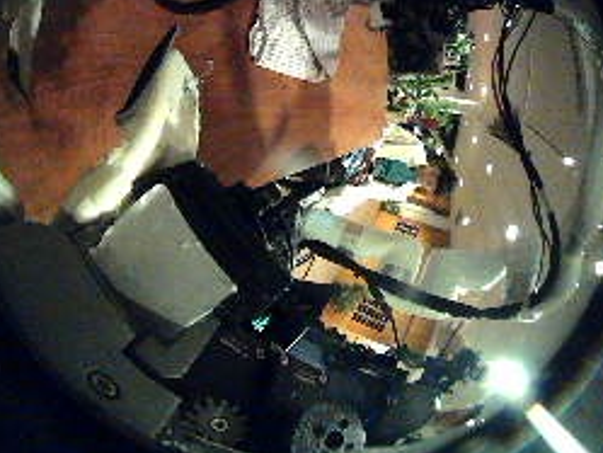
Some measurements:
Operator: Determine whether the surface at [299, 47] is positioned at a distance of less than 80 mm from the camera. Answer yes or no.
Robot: No.
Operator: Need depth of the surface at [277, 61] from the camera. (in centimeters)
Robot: 16.2 cm.
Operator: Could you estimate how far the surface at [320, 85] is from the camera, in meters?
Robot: 0.265 m.
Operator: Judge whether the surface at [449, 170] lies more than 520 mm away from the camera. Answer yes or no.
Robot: Yes.
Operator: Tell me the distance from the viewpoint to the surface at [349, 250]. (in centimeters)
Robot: 47.2 cm.
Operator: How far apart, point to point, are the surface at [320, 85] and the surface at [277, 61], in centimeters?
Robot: 13.5 cm.
